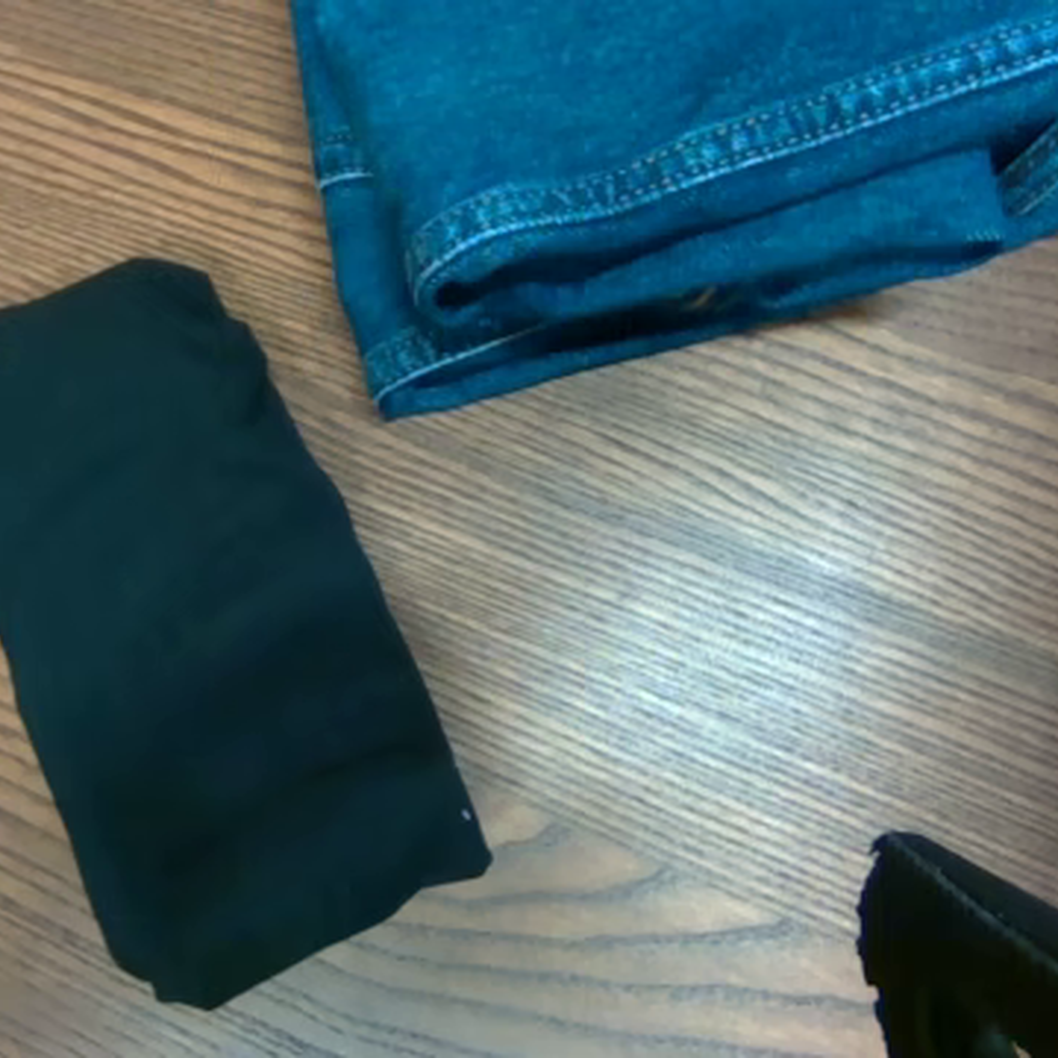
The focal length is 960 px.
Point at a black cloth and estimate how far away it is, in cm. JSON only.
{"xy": [224, 700], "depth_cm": 23.9}
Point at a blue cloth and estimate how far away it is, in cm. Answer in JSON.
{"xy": [627, 174], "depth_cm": 21.4}
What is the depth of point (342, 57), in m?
0.25
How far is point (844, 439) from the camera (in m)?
0.27
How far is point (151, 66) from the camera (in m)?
0.31
